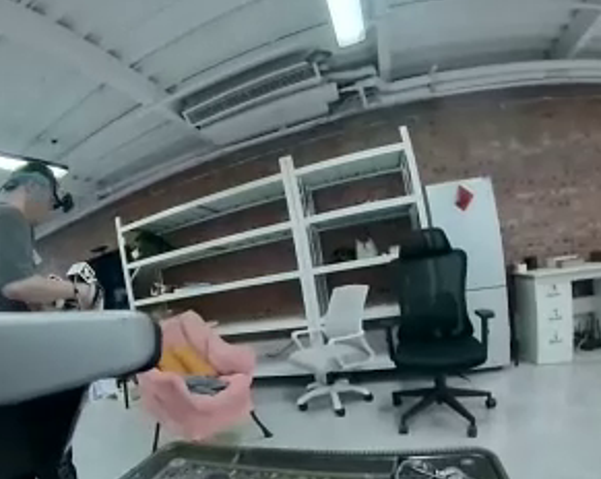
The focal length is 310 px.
So how far is the surface at <405, 339> from the surface at <490, 321>?

0.74 m

Is the surface at <445, 188> in front of the surface at <405, 339>, as seen from the camera?

Nope.

Need depth of the surface at <191, 385> from the camera.

Estimated at 1.26 m.

